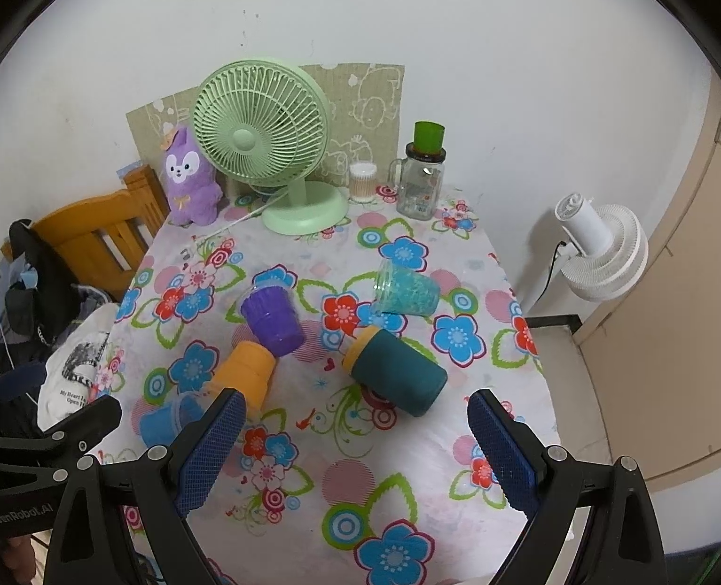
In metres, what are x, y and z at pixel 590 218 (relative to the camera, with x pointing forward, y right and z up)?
(0.501, 0.534, 0.184)

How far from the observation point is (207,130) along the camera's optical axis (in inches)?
12.50

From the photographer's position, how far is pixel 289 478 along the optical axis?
10.47 inches

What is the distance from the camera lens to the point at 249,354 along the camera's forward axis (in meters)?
0.31

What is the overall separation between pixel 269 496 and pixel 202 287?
34.7 centimetres

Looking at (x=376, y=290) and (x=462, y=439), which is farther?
(x=376, y=290)

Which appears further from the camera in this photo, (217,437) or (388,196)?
(388,196)

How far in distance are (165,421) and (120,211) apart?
618 millimetres

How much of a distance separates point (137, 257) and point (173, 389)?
58.5cm

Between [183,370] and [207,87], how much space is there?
400 mm

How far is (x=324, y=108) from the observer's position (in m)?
0.31

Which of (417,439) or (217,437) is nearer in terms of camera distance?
(217,437)

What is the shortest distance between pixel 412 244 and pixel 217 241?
1.219 feet

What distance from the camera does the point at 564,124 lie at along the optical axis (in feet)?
1.59

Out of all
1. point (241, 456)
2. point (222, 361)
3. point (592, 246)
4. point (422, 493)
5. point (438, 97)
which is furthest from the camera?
point (592, 246)

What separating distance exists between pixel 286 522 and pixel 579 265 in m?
0.80

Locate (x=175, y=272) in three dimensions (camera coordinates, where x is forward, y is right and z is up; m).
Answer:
(0.464, -0.346, 0.044)

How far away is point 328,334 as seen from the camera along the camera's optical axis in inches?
15.23

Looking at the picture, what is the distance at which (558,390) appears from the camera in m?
1.04

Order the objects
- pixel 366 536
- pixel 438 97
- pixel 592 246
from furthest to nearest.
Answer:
pixel 592 246 → pixel 438 97 → pixel 366 536

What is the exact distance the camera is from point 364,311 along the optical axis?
0.41 m

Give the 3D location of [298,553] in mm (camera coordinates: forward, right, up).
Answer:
(209, -66, -277)

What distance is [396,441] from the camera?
29.7 centimetres
